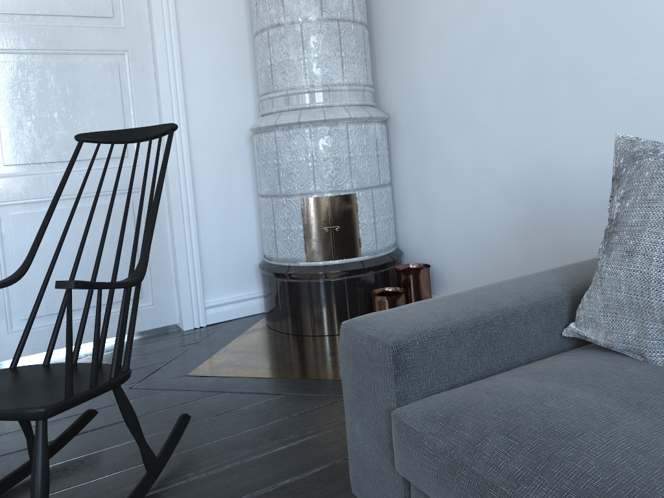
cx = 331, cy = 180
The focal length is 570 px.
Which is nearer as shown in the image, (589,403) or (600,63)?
(589,403)

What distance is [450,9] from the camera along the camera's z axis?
254 cm

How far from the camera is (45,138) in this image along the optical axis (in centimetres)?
278

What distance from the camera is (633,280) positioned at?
3.67 ft

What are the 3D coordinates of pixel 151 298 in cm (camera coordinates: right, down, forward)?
(-95, 62, 302)

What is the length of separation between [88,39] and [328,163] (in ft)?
4.51

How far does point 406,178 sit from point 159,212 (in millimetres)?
1320

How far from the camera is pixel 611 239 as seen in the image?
3.99 ft

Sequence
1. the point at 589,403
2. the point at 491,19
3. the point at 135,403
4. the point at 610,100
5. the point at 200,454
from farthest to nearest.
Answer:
1. the point at 491,19
2. the point at 135,403
3. the point at 610,100
4. the point at 200,454
5. the point at 589,403

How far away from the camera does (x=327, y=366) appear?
7.62ft

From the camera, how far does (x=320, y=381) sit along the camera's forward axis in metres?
2.18

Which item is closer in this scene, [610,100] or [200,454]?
[200,454]

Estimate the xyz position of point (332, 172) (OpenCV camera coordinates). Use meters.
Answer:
(0.00, -0.04, 2.71)

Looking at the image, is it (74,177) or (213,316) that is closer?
(74,177)

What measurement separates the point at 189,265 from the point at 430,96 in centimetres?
153

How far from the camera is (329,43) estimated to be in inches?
108

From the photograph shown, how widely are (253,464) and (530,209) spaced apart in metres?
1.38

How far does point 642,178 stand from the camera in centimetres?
122

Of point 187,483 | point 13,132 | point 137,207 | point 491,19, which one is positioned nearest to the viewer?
point 187,483

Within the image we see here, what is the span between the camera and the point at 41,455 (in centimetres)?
117

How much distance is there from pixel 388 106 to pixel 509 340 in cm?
195

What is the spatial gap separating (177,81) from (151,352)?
1373 mm

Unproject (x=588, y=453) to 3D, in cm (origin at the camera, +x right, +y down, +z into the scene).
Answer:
(38, 40, 85)
